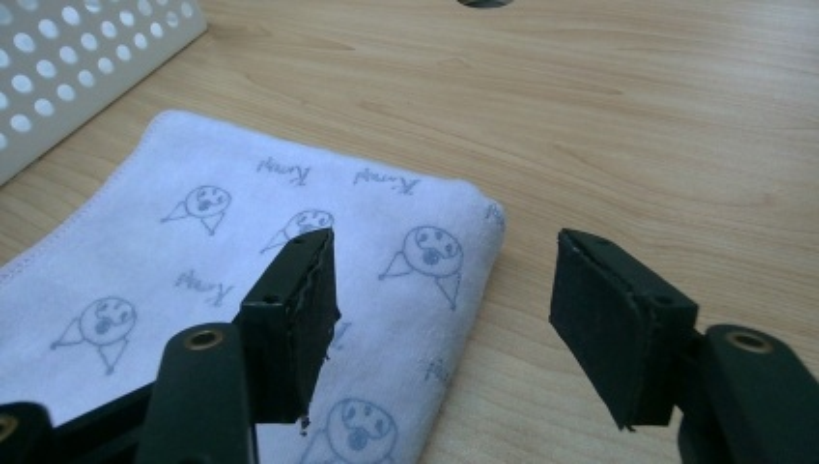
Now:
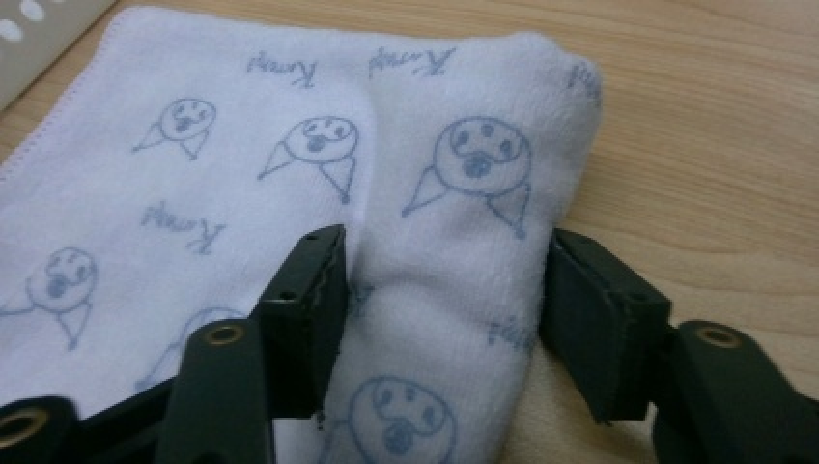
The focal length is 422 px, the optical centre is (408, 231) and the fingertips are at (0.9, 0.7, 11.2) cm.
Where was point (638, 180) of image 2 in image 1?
[527, 274]
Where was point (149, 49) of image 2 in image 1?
[181, 144]
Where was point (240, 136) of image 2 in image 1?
[249, 219]
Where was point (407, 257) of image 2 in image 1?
[380, 310]
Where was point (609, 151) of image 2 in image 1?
[510, 252]
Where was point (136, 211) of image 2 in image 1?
[168, 272]
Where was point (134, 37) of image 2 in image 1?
[169, 134]
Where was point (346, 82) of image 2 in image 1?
[332, 184]
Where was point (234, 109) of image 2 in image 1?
[246, 198]
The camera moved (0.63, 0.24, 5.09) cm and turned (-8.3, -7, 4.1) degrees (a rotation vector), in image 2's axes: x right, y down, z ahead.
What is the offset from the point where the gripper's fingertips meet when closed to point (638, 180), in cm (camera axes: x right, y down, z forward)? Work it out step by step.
In image 1: (527, 274)
Lens distortion: small
Without the rotation = (527, 274) rotated by (8.3, 7, -4.1) degrees = (585, 202)
Parallax in x = 585 - 638 = -53 px
Pixels from centre = 585 - 408 = 177 px
Depth = (focal length * move right - pixels from centre * move ahead) / parallax = (422 * 0.63 - 177 * 5.09) / (-53) = (265.86 - 900.93) / (-53) = -635.07 / (-53) = 12.0 cm
Right of the camera = (x - centre x) * depth / focal length = (638 - 408) * 12.0 / 422 = 6.5 cm
Down from the camera = (y - centre y) * depth / focal length = (180 - 231) * 12.0 / 422 = -1.5 cm
From the fingertips = (right, down, depth) - fingertips = (6.5, -1.5, 12.0) - (0.9, 0.7, 11.2) = (5.6, -2.2, 0.8) cm
Is that point where the fingertips would close? no
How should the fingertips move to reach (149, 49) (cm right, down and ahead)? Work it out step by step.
In image 1: (181, 144)
Lens distortion: small
Without the rotation = (181, 144) rotated by (8.3, 7, -4.1) degrees = (229, 100)
Parallax in x = 229 - 149 = 80 px
Pixels from centre = 229 - 408 = -179 px
Depth = (focal length * move right - pixels from centre * move ahead) / parallax = (422 * 0.63 - (-179) * 5.09) / 80 = (265.86 - (-911.11)) / 80 = 1176.97 / 80 = 14.7 cm
Right of the camera ≈ -9.1 cm
Down from the camera ≈ -6.5 cm
From the fingertips = (right, down, depth) - fingertips = (-9.1, -6.5, 14.7) - (0.9, 0.7, 11.2) = (-10.0, -7.2, 3.5) cm
Is that point where the fingertips would close? no
